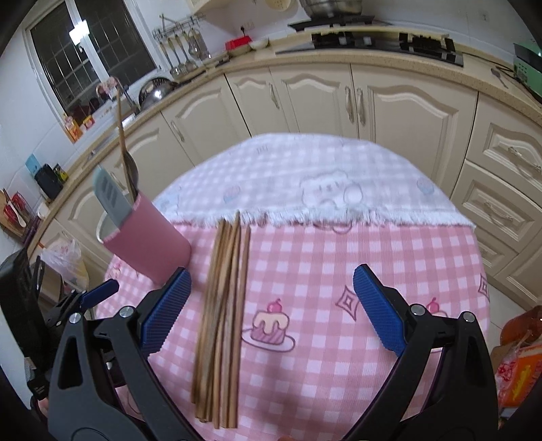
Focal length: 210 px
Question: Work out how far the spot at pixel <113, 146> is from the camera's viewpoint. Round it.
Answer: approximately 80 centimeters

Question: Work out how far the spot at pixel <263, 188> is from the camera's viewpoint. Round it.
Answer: approximately 30 centimeters

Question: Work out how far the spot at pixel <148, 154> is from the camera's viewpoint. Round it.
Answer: approximately 96 centimeters

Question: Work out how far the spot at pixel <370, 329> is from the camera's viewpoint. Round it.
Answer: approximately 15 centimeters

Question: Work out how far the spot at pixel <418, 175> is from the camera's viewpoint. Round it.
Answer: approximately 23 centimeters

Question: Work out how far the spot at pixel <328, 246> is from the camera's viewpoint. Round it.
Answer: approximately 21 centimeters

